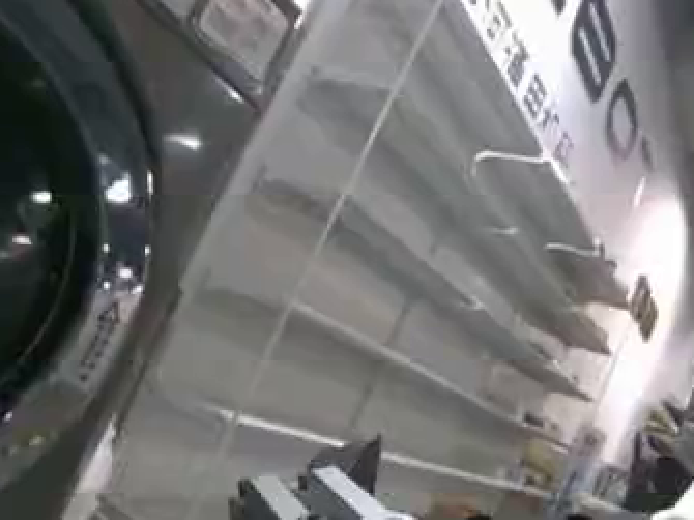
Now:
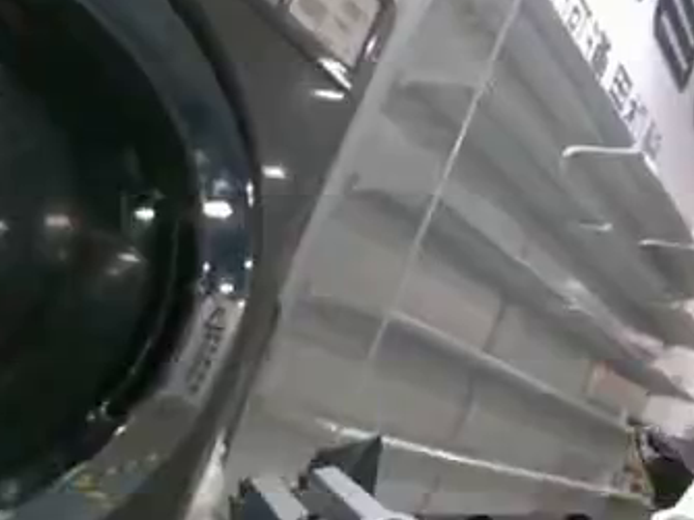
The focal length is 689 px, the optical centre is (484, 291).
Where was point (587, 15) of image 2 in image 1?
[506, 24]
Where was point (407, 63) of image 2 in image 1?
[321, 60]
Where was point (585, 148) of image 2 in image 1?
[496, 154]
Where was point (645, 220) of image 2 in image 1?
[551, 226]
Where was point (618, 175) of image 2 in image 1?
[527, 181]
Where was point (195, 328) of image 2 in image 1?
[91, 313]
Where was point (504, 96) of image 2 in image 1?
[419, 98]
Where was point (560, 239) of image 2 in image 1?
[467, 239]
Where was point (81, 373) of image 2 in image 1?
out of view
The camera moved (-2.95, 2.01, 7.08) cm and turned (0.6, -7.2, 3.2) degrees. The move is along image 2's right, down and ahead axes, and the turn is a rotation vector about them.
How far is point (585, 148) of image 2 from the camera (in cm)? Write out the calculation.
Match in image 1: (496, 154)
Lens distortion: small
Without the rotation = (496, 154) rotated by (-0.6, 7.2, -3.2) degrees = (576, 157)
Parallax in x = 576 - 585 = -9 px, too small to triangulate
Depth ≈ 249.9 cm
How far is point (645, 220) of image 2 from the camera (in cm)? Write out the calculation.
Match in image 1: (551, 226)
Lens distortion: small
Without the rotation = (551, 226) rotated by (-0.6, 7.2, -3.2) degrees = (636, 226)
Parallax in x = 636 - 645 = -9 px, too small to triangulate
Depth ≈ 304.8 cm
